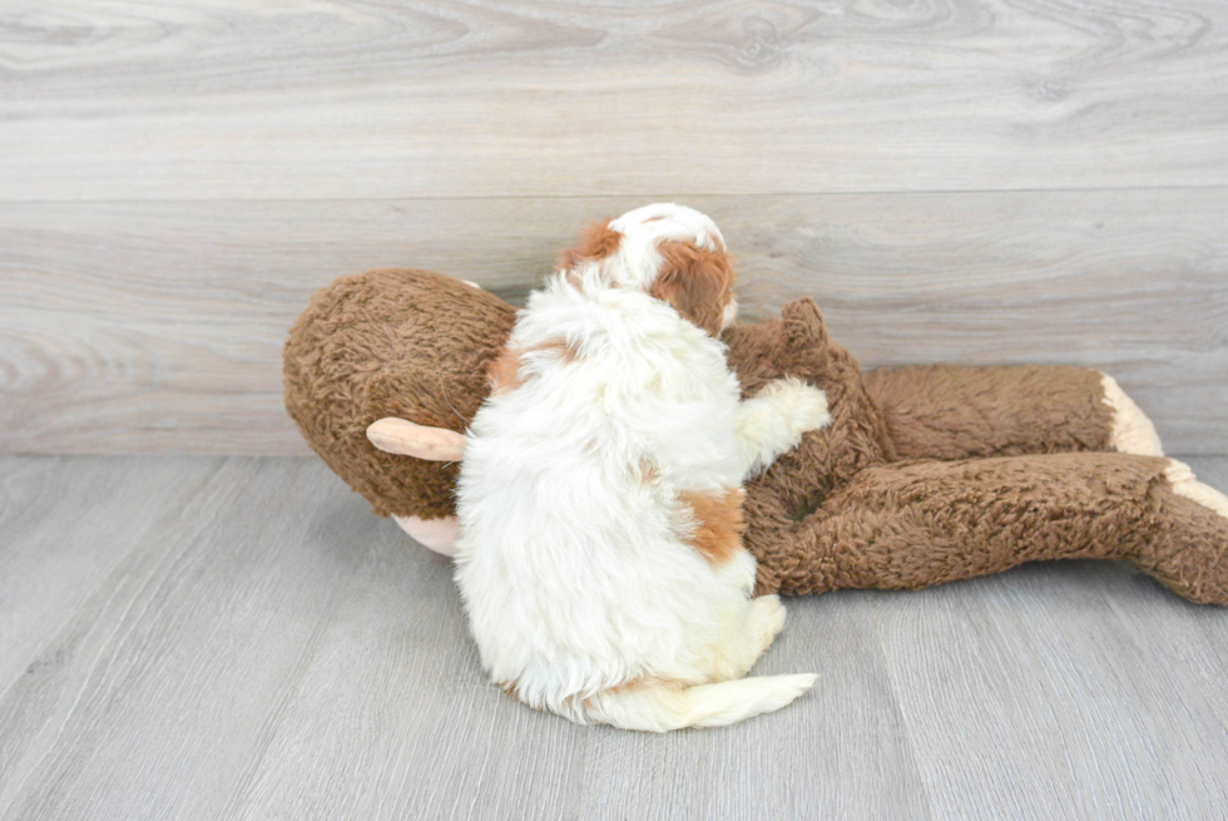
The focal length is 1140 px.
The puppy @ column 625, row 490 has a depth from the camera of 60.8 centimeters.
